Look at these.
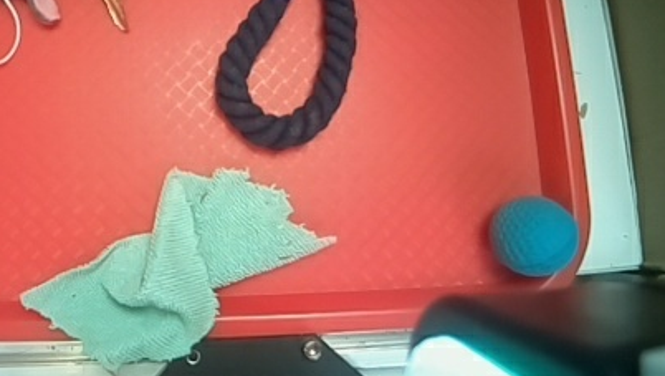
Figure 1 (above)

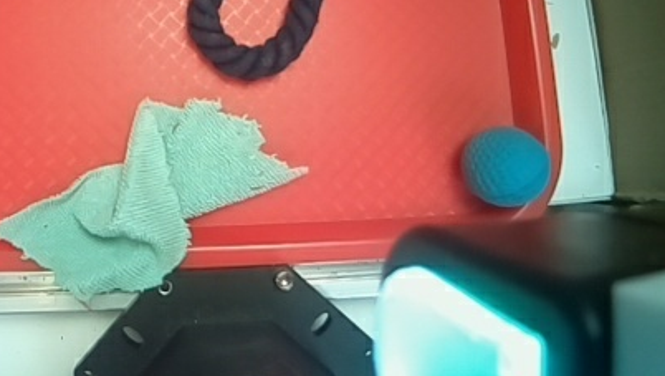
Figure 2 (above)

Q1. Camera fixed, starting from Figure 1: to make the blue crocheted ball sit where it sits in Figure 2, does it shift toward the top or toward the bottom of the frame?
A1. toward the top

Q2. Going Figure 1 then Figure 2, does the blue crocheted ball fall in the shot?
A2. no

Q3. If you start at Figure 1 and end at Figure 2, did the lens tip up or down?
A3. down

